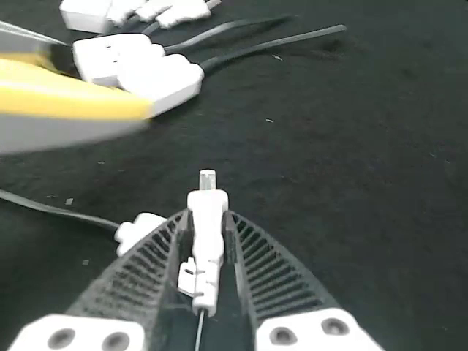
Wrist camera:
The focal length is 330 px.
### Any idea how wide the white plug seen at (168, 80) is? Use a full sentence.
The span of the white plug seen at (168, 80) from edge to edge is 1.5 inches.

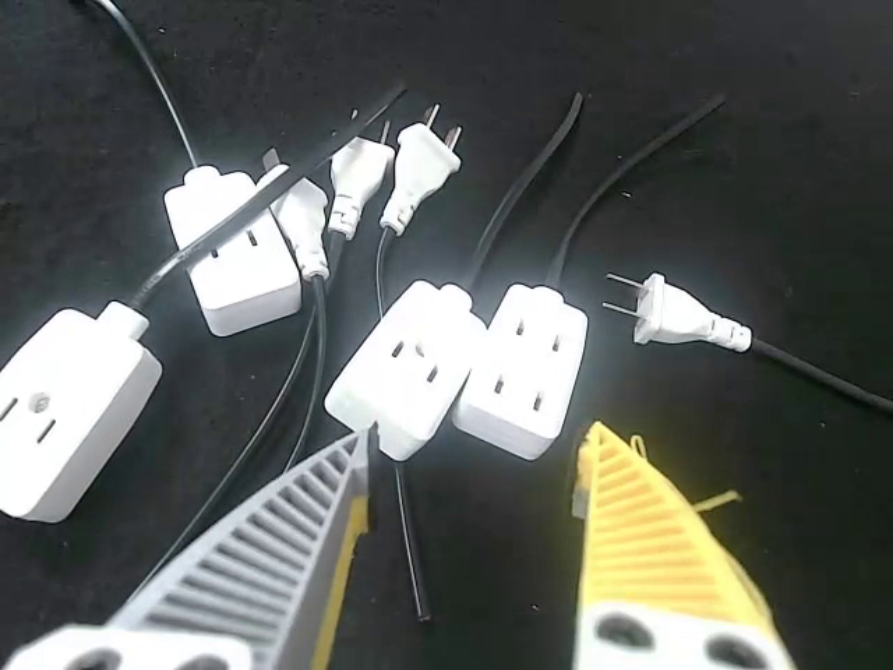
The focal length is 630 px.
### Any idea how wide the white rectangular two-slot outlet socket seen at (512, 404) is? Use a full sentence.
The span of the white rectangular two-slot outlet socket seen at (512, 404) from edge to edge is 1.1 inches.

